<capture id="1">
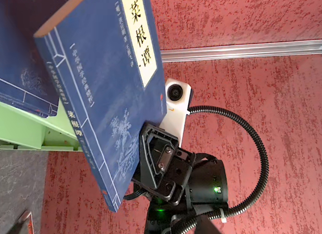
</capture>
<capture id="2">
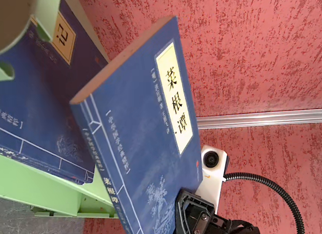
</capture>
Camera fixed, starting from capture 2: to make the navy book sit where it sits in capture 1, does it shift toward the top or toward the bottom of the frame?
Toward the top
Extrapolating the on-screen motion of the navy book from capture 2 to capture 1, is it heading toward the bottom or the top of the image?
The top
